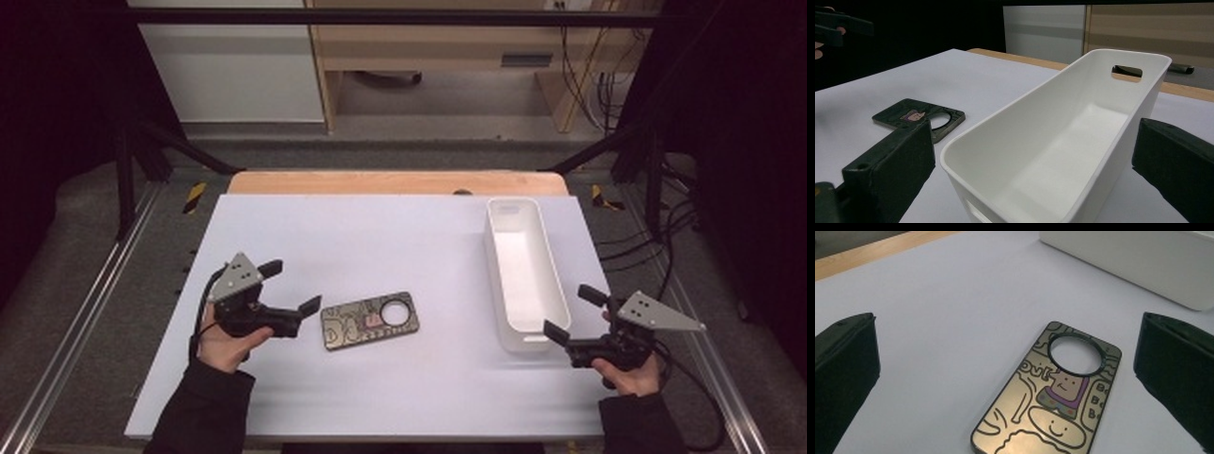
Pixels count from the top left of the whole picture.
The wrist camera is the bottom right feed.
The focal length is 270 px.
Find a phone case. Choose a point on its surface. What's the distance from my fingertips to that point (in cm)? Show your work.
Where the fingertips would meet: at (1002, 322), depth ≈ 11.2 cm
Phone case: at (1053, 397), depth ≈ 22.4 cm
Ahead = object depth − fingertip depth = 22.4 − 11.2 = 11.2 cm
Right of the fingertips ≈ 5.3 cm
Down from the fingertips ≈ 7.0 cm
Distance = √(ahead² + right² + down²) = √(11.2² + 5.3² + 7.0²) = 14.2 cm
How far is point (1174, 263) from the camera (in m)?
0.320
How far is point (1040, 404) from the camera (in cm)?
21.9
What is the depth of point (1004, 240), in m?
0.467
